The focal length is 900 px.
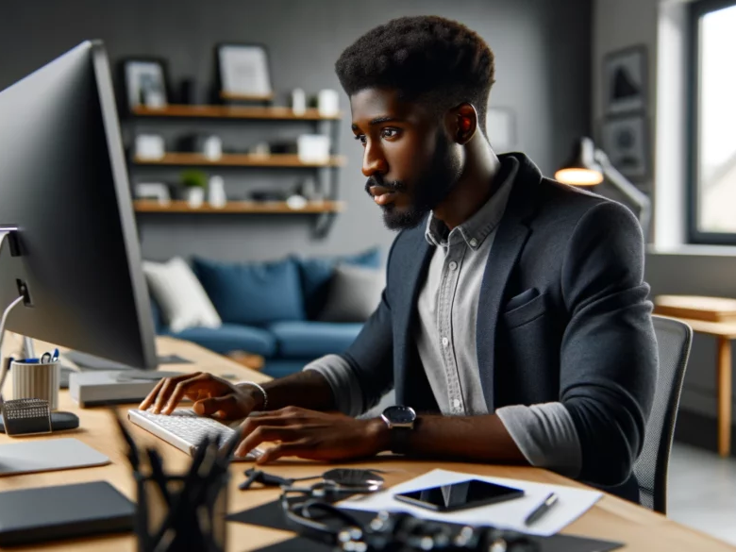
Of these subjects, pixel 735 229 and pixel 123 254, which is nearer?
pixel 123 254

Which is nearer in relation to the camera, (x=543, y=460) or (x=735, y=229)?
(x=543, y=460)

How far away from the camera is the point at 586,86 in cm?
605

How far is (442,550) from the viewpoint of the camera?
0.71 m

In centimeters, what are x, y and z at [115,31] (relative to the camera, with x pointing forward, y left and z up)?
(515, 146, 141)

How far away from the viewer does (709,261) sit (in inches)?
187

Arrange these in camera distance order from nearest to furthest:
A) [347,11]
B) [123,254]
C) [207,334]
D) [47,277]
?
[123,254] → [47,277] → [207,334] → [347,11]

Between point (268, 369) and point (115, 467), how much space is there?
11.4ft

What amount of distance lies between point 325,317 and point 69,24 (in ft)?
7.30

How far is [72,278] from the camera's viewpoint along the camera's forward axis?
1.00 metres

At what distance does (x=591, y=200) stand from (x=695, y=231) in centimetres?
426

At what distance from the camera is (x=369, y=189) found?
5.04ft

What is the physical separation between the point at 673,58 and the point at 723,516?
3108 millimetres

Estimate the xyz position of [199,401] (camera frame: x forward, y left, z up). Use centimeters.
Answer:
(142, 27, -20)

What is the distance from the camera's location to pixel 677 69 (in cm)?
534

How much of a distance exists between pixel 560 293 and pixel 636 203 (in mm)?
3507

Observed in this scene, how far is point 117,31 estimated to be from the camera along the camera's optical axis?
203 inches

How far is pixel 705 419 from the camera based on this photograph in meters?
4.81

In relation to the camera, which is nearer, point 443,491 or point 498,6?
point 443,491

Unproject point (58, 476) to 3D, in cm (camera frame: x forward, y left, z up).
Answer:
(111, 39, -25)

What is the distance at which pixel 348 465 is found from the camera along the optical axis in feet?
3.79

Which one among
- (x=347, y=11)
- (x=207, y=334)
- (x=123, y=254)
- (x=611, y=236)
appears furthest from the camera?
(x=347, y=11)

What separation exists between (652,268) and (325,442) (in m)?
4.34
